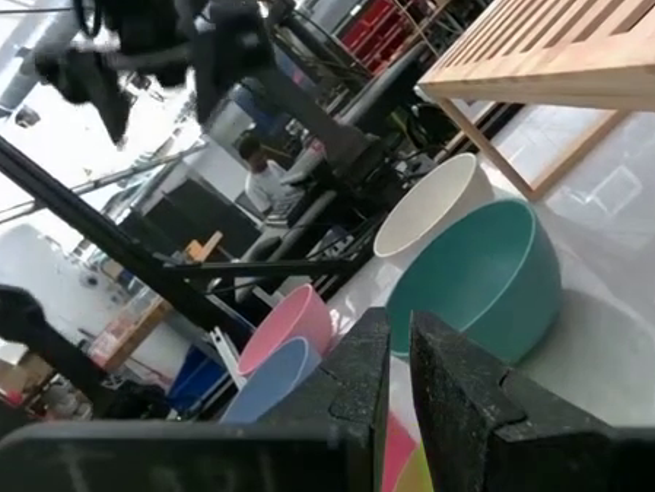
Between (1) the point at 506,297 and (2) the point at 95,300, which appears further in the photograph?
(2) the point at 95,300

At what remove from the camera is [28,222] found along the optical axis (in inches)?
180.51

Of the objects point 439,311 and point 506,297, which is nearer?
point 506,297

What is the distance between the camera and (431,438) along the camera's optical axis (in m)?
0.09

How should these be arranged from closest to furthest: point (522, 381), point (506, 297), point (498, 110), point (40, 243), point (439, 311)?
point (522, 381), point (506, 297), point (439, 311), point (498, 110), point (40, 243)

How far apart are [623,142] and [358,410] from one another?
492mm

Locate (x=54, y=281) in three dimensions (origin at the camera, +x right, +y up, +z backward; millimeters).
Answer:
(-2534, -327, -4527)

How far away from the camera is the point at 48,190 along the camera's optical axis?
783mm

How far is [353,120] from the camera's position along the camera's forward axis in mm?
1318

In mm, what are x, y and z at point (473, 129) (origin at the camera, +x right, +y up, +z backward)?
(146, 116, -461)

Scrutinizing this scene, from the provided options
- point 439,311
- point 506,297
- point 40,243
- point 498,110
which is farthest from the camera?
point 40,243

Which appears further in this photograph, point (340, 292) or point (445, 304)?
point (340, 292)

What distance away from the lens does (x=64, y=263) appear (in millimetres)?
4681

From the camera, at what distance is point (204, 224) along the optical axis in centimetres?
437.7

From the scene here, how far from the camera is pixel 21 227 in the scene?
455.3 cm

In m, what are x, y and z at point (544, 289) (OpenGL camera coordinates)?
(0.154, -0.031, -0.325)

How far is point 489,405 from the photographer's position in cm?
6.1

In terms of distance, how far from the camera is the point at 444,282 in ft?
1.47

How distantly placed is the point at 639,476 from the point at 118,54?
43.8 cm

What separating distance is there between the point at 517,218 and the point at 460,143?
0.44m

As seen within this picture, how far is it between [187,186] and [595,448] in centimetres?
459.9

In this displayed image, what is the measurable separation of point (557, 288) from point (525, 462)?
0.32 m

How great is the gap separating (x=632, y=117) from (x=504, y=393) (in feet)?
1.70
